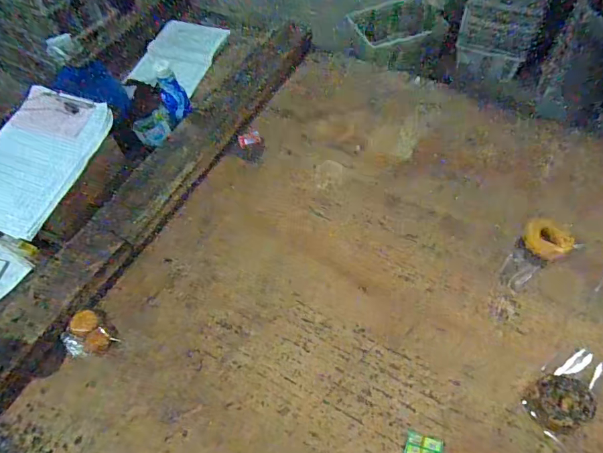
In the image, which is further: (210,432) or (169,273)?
(169,273)

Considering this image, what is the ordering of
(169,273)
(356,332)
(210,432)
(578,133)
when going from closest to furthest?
(210,432)
(356,332)
(169,273)
(578,133)

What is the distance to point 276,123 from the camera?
108.9 cm

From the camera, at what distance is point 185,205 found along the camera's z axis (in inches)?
37.01

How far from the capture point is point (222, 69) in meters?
1.16

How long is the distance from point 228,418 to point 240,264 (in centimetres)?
28.7

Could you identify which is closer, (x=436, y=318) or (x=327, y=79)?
(x=436, y=318)

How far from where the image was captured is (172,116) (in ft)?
3.37

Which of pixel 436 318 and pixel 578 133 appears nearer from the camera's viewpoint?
pixel 436 318

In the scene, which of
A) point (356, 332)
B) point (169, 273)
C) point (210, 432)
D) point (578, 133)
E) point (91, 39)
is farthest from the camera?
point (91, 39)

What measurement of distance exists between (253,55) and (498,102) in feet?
2.15

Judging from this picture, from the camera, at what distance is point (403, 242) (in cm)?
87.6

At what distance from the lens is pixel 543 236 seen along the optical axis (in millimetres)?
827

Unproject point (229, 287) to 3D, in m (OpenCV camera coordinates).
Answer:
(-0.142, 0.121, 0.834)

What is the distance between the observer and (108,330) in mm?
784

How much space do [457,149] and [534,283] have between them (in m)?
0.35

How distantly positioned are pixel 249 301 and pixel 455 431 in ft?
1.37

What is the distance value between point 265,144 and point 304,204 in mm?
217

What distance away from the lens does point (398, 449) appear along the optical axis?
667 mm

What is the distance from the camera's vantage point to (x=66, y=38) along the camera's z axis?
1.00 metres

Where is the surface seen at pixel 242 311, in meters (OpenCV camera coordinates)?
(-0.112, 0.162, 0.808)

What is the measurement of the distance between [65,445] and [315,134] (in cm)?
81.5

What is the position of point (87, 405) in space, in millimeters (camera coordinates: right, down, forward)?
(-362, 303, 715)
